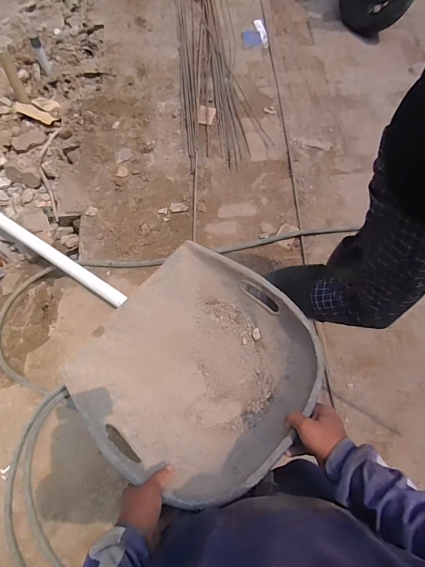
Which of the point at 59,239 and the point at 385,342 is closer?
the point at 385,342

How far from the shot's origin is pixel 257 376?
26.36 inches

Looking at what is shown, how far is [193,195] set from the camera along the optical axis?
1.716 metres

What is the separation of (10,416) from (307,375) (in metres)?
1.230

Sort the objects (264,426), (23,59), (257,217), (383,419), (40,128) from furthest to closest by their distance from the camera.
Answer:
1. (23,59)
2. (40,128)
3. (257,217)
4. (383,419)
5. (264,426)

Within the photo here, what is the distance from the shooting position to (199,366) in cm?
67.9

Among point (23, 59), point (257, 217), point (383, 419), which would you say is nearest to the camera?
point (383, 419)

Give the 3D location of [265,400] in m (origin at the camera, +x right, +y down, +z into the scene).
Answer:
(0.101, 0.222, 0.652)

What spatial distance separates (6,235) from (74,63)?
1.188 meters

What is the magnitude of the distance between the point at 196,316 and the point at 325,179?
1.386m

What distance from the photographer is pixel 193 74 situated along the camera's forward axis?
2.025 m

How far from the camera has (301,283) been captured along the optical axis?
3.556ft

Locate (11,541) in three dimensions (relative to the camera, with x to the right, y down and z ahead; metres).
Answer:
(-0.675, 0.868, 1.162)

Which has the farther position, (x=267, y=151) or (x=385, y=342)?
(x=267, y=151)

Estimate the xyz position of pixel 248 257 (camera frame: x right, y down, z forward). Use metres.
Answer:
(0.166, -0.122, 1.610)

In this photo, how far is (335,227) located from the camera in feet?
5.449

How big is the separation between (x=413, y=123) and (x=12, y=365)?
1.571 m

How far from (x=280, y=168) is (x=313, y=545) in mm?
1746

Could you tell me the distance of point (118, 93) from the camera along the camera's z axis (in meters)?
1.963

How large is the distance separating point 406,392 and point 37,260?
5.721 feet

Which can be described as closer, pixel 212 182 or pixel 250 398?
pixel 250 398

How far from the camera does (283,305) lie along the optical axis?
2.048 ft

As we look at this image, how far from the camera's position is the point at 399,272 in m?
0.711
